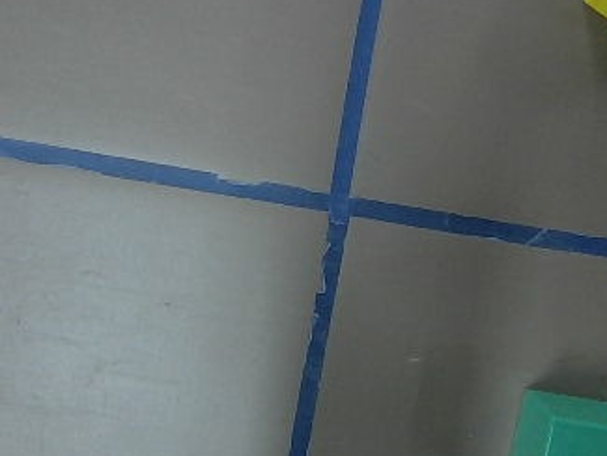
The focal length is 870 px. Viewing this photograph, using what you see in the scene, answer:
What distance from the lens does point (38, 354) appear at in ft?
1.48

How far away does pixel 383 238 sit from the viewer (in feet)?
1.47

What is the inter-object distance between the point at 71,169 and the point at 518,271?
23.5cm

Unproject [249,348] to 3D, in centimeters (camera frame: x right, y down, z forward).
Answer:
(-2.8, 6.3, 45.2)

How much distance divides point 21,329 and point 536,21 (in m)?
0.31

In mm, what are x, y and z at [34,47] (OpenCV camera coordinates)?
(-132, -88, 435)

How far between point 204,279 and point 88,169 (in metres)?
0.08

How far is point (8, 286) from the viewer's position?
44.6 centimetres

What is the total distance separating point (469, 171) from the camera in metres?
0.45

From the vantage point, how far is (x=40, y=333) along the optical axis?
1.474 feet

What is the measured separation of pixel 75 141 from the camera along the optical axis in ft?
1.44

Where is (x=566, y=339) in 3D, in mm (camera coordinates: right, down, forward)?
(140, 59, 454)

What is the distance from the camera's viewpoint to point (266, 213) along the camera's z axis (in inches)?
17.52

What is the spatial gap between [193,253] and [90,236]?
0.05 meters

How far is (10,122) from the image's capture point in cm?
43.8

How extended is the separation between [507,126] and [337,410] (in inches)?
6.79

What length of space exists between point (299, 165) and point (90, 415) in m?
0.17

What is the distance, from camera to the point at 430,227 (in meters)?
0.45
